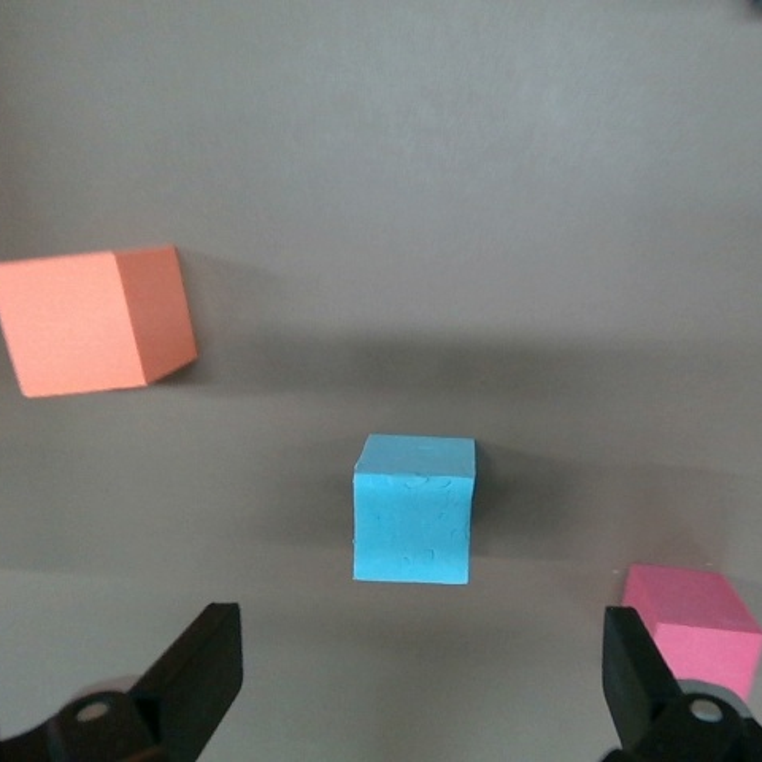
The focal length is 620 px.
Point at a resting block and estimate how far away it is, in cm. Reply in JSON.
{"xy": [411, 480], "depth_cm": 30.2}
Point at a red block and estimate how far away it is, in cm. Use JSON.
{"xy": [707, 635], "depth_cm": 32.4}
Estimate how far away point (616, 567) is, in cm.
37.9
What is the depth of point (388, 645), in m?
0.396
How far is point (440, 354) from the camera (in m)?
0.344
